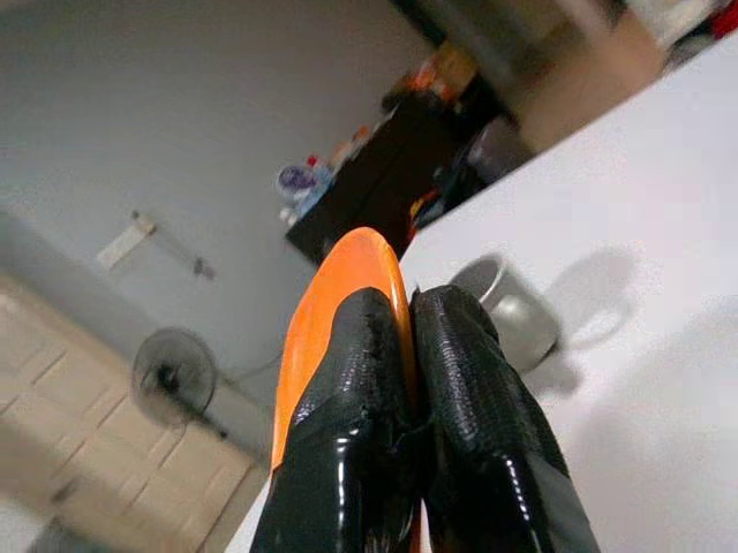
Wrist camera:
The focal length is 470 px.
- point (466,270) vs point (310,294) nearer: Point (310,294)
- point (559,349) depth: 38.7cm
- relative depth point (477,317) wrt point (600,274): -32.7cm
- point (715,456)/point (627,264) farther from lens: Point (627,264)
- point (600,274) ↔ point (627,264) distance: 2.5cm
